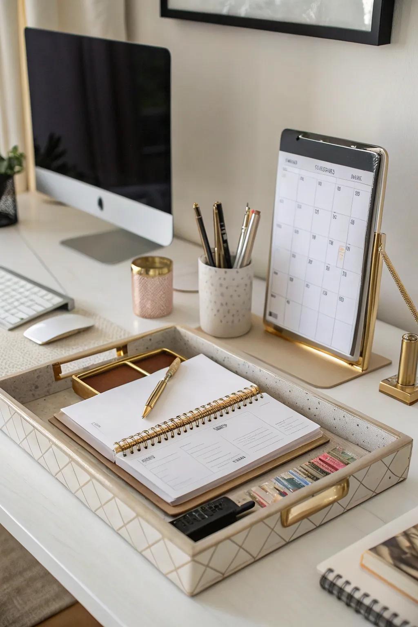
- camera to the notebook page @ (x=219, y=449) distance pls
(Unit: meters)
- 1.234 m from the camera.
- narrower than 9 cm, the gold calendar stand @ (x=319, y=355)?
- No
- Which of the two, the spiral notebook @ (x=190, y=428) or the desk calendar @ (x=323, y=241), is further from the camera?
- The more distant is the desk calendar.
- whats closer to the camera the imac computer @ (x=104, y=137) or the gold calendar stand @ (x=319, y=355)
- The nearer one is the gold calendar stand.
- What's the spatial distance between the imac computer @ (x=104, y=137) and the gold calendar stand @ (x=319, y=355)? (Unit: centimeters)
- Around 60.1 cm, point to point.
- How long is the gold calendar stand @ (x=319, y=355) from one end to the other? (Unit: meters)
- I make the gold calendar stand @ (x=319, y=355) about 0.334 m.
